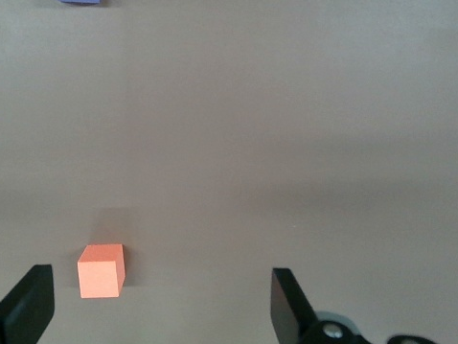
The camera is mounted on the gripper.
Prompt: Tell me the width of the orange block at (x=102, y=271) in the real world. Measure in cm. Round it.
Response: About 7 centimetres across.

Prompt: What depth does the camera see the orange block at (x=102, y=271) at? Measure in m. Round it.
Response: 0.58 metres from the camera.

